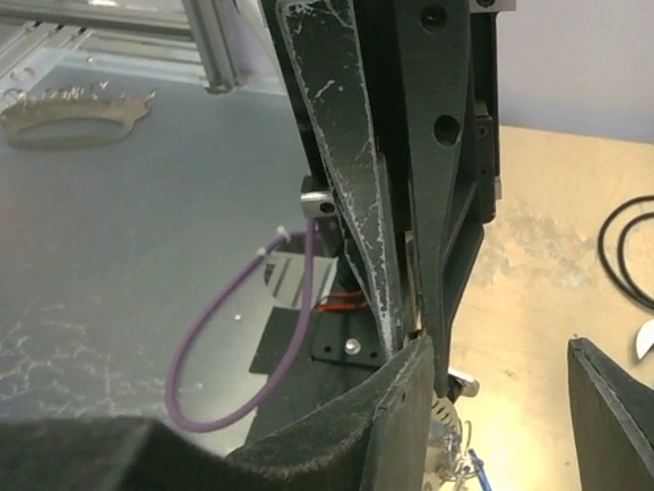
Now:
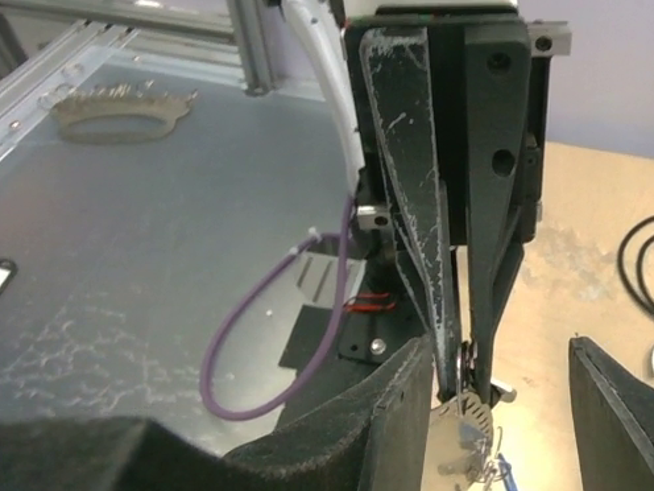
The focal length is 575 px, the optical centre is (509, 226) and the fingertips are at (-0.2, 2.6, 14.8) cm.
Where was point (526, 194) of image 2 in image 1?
[482, 169]
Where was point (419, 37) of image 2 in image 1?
out of view
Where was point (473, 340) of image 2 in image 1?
[423, 328]
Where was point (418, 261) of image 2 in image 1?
[359, 245]
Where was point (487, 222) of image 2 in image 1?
[432, 196]
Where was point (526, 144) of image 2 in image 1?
[475, 112]
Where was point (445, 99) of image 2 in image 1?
[376, 62]
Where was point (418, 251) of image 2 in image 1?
[358, 233]
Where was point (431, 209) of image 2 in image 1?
[370, 185]
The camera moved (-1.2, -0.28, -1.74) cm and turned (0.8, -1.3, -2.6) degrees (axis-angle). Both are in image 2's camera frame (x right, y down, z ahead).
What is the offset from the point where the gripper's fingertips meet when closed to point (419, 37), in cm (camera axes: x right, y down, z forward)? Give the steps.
Same point in image 1: out of view, so can't triangulate
Estimated depth: about 17.6 cm
Right of the camera = (x - centre x) * depth / focal length = (419 - 509) * 17.6 / 575 = -2.8 cm
Down from the camera = (y - centre y) * depth / focal length = (37 - 226) * 17.6 / 575 = -5.8 cm
Offset = (right, down, depth) - fingertips = (-2.8, -5.8, 17.6) - (-0.2, 2.6, 14.8) = (-2.6, -8.4, 2.8) cm
Between the fingers? no
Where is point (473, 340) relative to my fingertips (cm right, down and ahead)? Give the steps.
Same point in image 1: (423, 328)
Lens distortion: small
Corrected for the turn = (423, 328) rotated by (-0.8, 1.3, 2.6) degrees = (431, 332)
Disparity in x = 431 - 473 = -42 px
Pixels from centre = 431 - 509 = -78 px
Depth = (focal length * move right - pixels from centre * move ahead) / disparity = (575 * (-1.2) - (-78) * (-1.74)) / (-42) = (-690 - 135.72) / (-42) = -825.72 / (-42) = 19.7 cm
Right of the camera = (x - centre x) * depth / focal length = (473 - 509) * 19.7 / 575 = -1.2 cm
Down from the camera = (y - centre y) * depth / focal length = (340 - 226) * 19.7 / 575 = 3.9 cm
Offset = (right, down, depth) - fingertips = (-1.2, 3.9, 19.7) - (-0.2, 2.6, 14.8) = (-1.0, 1.3, 4.9) cm
Between the fingers? no
